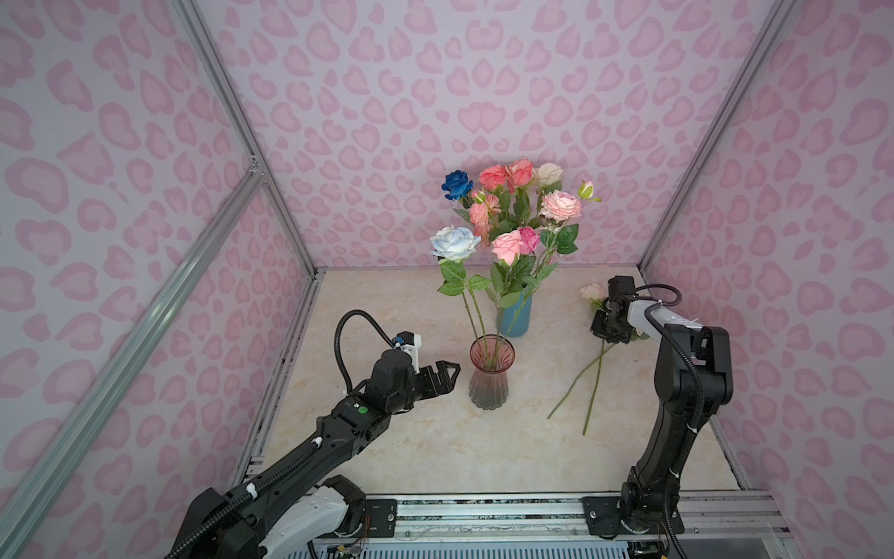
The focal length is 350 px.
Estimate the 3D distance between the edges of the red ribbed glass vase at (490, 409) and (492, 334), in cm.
20.5
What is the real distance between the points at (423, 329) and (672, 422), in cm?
68.4
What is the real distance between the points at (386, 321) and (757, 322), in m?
0.96
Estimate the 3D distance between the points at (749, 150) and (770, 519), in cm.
82.9
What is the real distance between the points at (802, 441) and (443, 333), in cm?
84.8
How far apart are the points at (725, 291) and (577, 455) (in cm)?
57.3
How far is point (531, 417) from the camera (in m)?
0.89
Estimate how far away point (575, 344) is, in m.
1.03
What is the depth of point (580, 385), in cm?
94.8
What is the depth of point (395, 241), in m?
1.19
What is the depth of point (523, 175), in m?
0.79
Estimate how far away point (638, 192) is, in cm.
104.4
